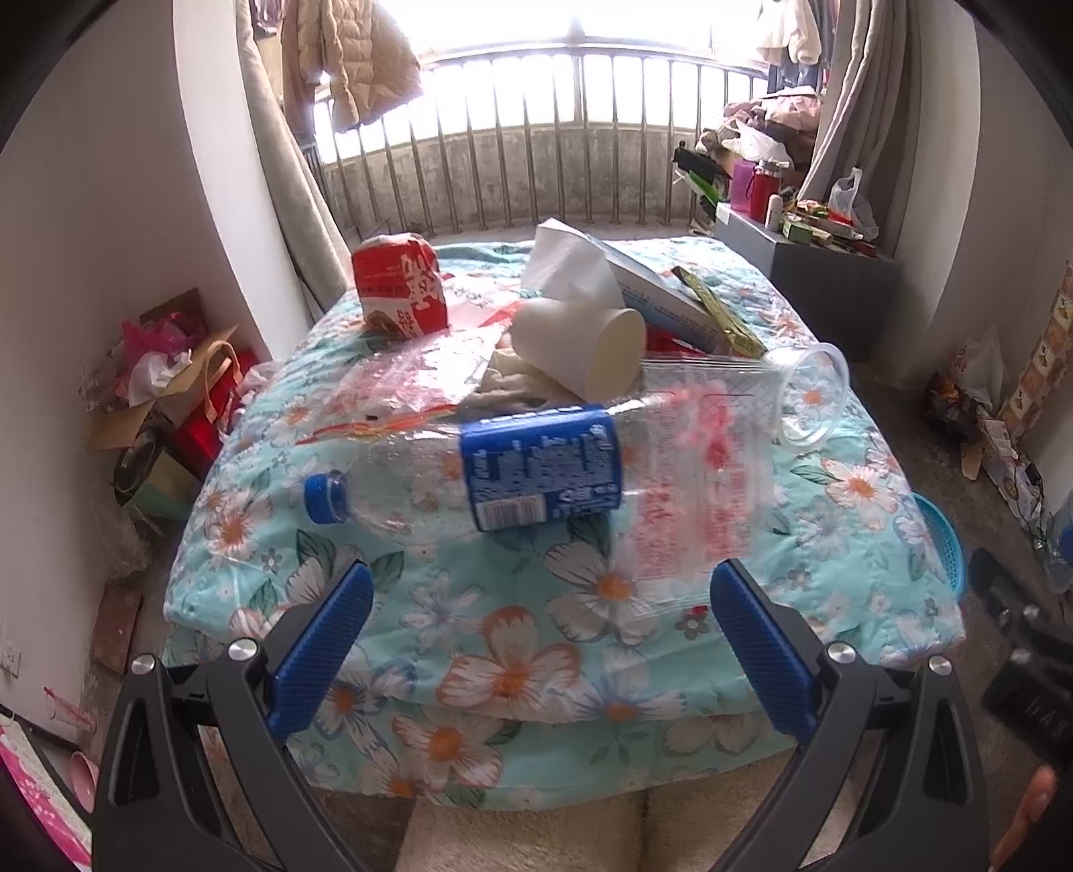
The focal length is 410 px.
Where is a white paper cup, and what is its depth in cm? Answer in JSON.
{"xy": [591, 347], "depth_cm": 25.9}
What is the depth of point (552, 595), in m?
0.213
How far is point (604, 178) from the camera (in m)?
1.843
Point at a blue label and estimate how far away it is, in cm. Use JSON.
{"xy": [536, 471], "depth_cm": 20.2}
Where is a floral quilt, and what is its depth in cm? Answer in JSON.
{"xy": [510, 642], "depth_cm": 19.8}
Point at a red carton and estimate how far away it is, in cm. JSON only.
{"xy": [400, 286], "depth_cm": 33.6}
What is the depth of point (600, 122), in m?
1.600
